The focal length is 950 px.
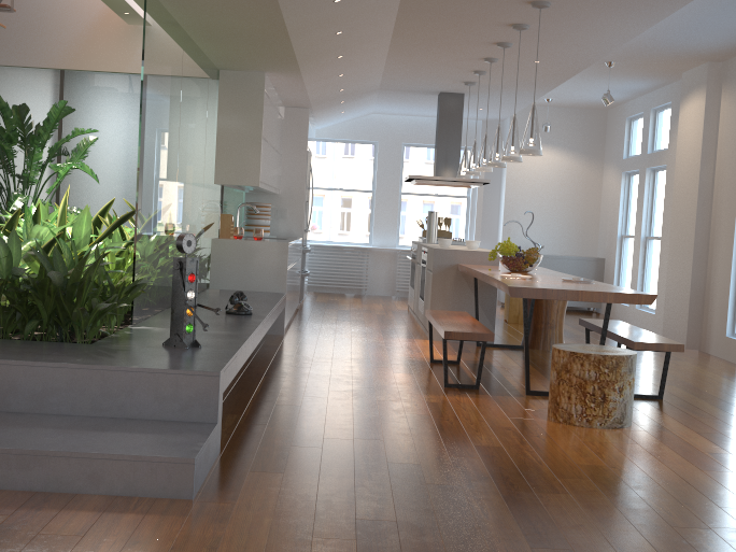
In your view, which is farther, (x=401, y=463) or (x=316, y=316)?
(x=316, y=316)

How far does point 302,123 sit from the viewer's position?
10.7 metres

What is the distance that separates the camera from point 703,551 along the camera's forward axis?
321 cm

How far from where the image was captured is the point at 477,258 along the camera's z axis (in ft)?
28.2

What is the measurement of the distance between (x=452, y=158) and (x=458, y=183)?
0.37 metres

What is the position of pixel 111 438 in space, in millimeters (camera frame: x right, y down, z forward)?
(-986, 624, 3654)

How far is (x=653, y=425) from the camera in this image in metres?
5.31

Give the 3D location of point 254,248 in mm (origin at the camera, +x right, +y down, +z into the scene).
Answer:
(-990, -244, 8313)

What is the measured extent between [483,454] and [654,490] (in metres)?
0.79

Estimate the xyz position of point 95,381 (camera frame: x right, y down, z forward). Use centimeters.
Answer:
(-115, 44, 401)

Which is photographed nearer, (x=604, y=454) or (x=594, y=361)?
(x=604, y=454)

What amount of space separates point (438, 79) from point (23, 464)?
715cm

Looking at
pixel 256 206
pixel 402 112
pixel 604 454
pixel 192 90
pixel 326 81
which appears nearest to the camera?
pixel 604 454

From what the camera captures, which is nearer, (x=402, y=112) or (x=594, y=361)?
(x=594, y=361)

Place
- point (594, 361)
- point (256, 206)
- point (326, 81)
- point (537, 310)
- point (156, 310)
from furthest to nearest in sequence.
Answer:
point (256, 206)
point (326, 81)
point (537, 310)
point (156, 310)
point (594, 361)

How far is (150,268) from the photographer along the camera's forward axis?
5.80m

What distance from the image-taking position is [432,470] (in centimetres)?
405

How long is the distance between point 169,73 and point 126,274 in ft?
4.35

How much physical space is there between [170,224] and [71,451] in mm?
3134

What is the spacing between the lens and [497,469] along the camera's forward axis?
4136 millimetres

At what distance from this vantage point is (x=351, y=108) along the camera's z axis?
11809 millimetres

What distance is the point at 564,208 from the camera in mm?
12910

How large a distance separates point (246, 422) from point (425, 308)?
4468 mm
